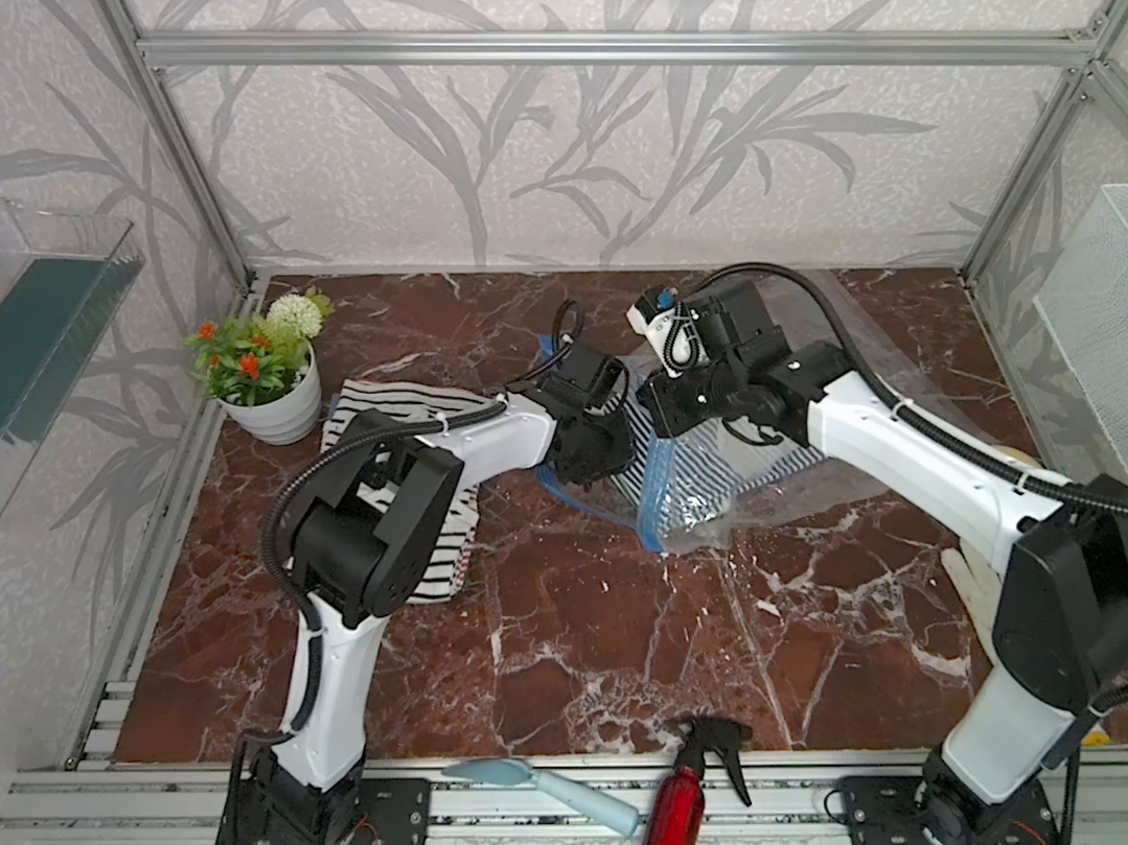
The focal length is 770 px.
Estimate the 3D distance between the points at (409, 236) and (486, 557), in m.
0.54
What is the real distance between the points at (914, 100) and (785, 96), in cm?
17.6
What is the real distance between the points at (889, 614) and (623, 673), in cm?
31.5
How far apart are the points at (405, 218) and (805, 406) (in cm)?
78.4
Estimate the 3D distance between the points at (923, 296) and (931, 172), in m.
0.19
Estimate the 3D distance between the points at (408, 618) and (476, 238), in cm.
59.2
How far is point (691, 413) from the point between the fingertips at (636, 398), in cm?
11.6
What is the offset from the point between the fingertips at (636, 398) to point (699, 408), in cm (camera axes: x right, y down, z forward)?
5.3, 0.1, -12.3
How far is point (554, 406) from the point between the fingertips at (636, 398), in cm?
14.7
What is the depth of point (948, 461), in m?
0.53
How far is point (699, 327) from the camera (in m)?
0.70
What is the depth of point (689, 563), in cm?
92.5
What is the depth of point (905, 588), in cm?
90.7
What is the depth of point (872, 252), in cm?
126.3
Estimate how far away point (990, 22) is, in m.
0.96
